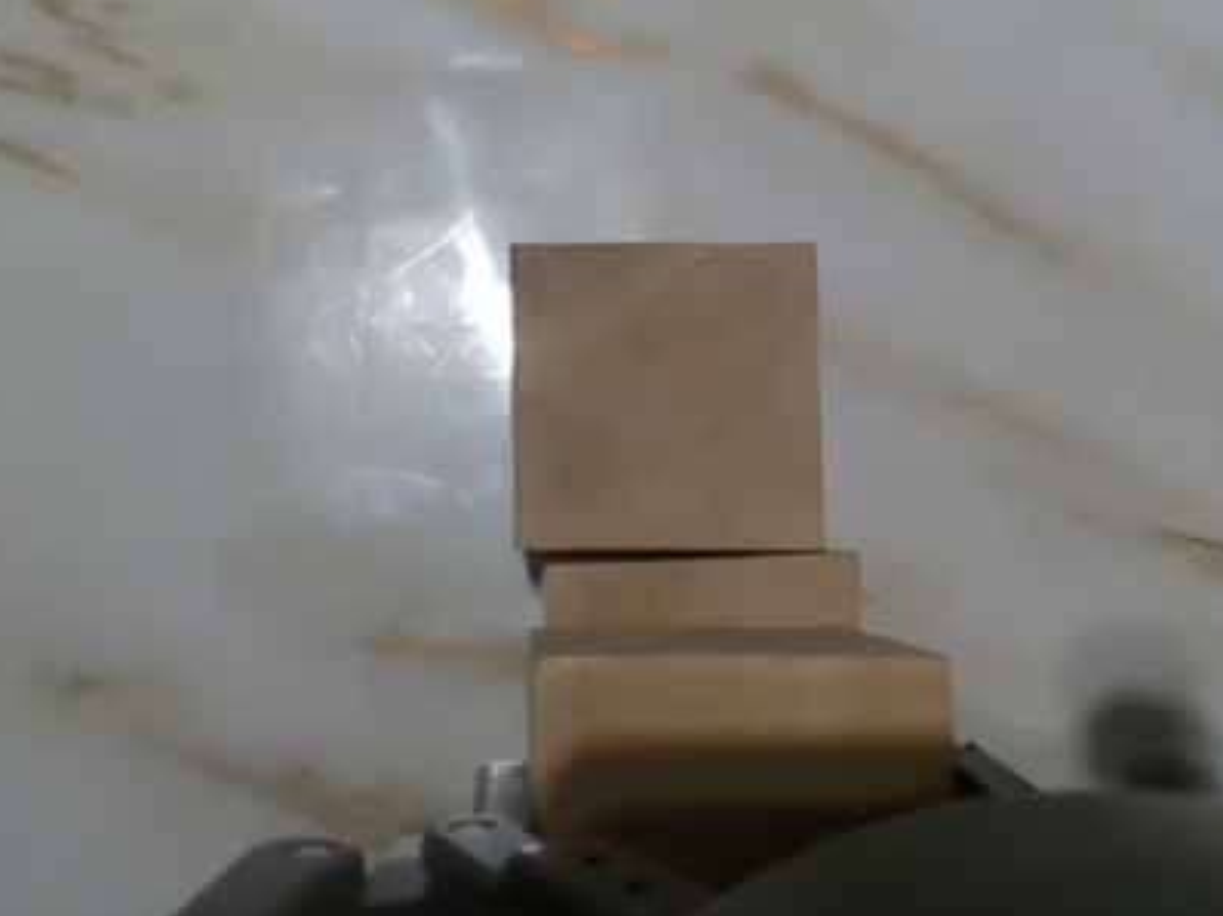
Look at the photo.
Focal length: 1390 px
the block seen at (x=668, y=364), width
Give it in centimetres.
5.6 centimetres
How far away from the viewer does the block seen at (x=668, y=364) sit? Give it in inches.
10.2 inches
